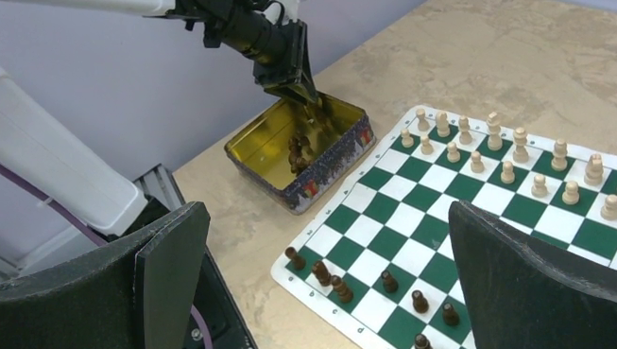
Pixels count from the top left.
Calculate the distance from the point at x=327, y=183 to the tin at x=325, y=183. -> ~0.6 cm.
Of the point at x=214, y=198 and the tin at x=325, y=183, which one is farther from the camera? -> The point at x=214, y=198.
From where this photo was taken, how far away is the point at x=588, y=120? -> ~48.9 cm.
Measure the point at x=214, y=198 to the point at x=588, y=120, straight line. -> ~53.6 cm.
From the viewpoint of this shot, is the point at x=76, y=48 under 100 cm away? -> Yes.
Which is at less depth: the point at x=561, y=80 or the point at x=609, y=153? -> The point at x=609, y=153.
